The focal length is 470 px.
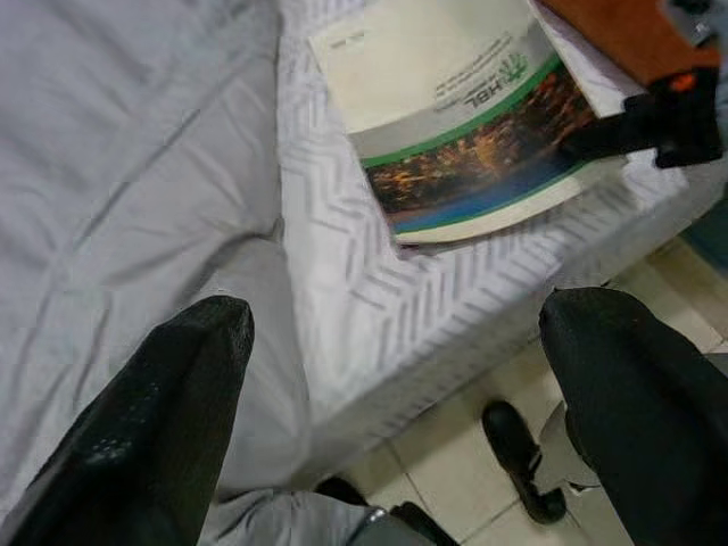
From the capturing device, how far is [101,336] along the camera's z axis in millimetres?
268

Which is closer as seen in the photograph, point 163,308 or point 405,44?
point 163,308

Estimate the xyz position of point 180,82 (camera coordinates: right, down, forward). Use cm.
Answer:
(-14.9, -15.1, 36.4)

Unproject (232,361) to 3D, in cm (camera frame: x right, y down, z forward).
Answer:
(-2.6, 1.8, 8.9)

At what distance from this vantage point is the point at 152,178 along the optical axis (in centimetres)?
31.3

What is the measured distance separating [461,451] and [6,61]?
76.7 centimetres

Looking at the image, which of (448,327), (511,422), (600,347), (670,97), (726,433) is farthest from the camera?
(511,422)

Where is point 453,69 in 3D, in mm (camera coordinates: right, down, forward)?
(83, -195, 441)

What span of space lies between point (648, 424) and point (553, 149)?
0.371 meters

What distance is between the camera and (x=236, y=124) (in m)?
0.345

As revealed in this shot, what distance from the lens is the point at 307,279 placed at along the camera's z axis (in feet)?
1.164

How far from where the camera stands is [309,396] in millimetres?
329

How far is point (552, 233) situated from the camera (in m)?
0.390

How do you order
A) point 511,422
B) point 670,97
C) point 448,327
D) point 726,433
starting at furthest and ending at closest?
point 511,422 → point 448,327 → point 670,97 → point 726,433

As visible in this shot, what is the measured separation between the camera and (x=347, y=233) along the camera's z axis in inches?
14.68

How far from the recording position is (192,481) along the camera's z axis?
0.070 metres

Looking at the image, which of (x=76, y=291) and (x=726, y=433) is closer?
(x=726, y=433)

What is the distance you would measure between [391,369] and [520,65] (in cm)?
30.5

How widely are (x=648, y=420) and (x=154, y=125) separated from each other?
36.4 cm

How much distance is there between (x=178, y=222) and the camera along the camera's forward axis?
295mm

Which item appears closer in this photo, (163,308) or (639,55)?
(163,308)

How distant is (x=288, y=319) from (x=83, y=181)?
0.666 ft

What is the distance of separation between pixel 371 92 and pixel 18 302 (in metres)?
0.334
